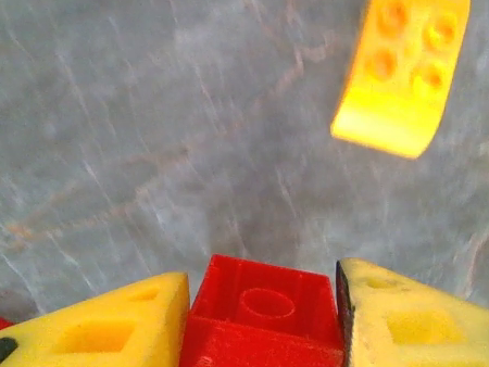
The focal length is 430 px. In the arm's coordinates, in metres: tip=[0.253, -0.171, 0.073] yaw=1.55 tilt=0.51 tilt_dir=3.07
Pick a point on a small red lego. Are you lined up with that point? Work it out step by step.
Small red lego: pixel (263, 328)
Spot straight below the gripper: (265, 283)
Error right in the picture ≈ -0.001 m
Error up in the picture ≈ -0.007 m
Picture right, in the arm's axes = (cos(yaw), sin(yaw)) = (cos(1.55), sin(1.55)) = (0.021, 1.000)
Picture up, in the arm's axes = (-sin(yaw), cos(yaw)) = (-1.000, 0.021)
Move = error right × picture right + error up × picture up = -0.001 × (0.021, 1.000) + (-0.007) × (-1.000, 0.021) = (0.007, -0.001) m
Goal = tip + move = (0.253, -0.171) + (0.007, -0.001) = (0.260, -0.172) m
Length of the move = √(0.007² + (-0.001)²) = 0.007 m
Lined up (within 0.02 m)? 0.007 < 0.02, so yes
